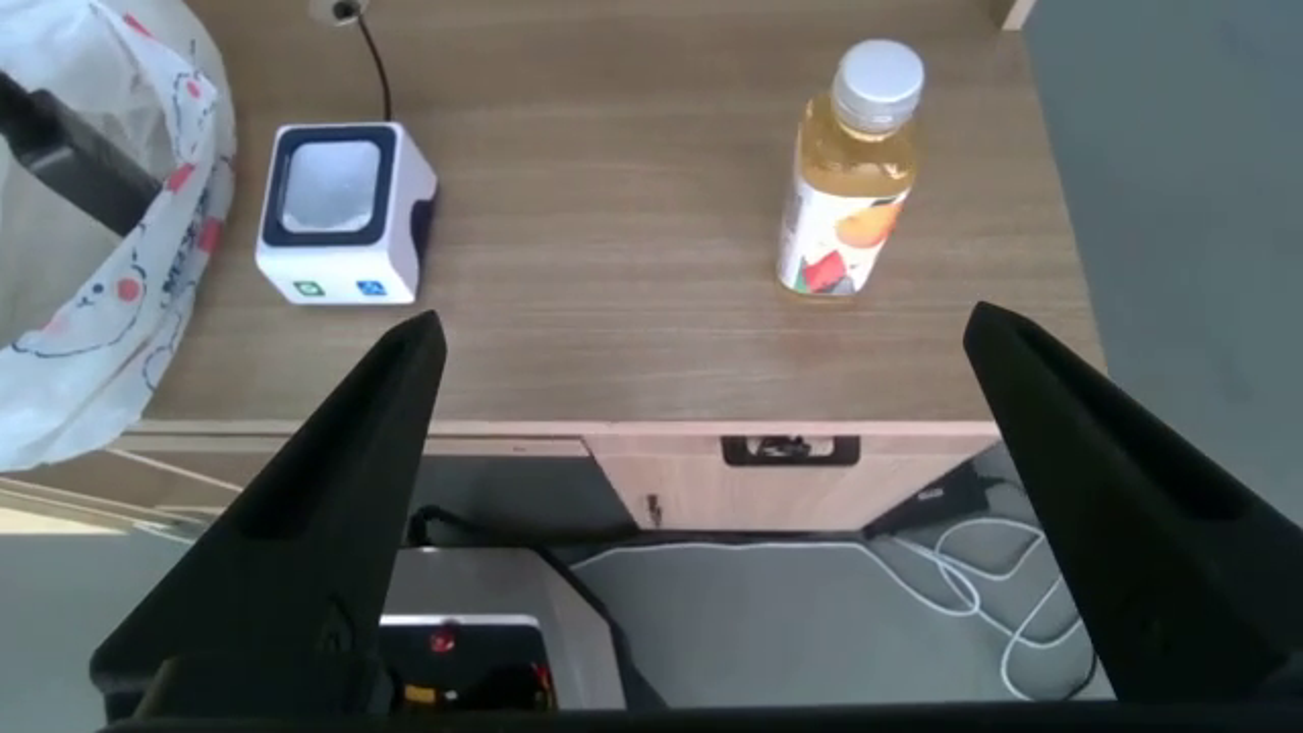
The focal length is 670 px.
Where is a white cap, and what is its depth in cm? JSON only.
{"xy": [880, 72], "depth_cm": 30.1}
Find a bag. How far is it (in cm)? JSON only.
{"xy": [96, 288], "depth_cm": 40.2}
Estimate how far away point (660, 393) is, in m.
0.444
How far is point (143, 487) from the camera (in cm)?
102.9
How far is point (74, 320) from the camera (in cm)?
39.8
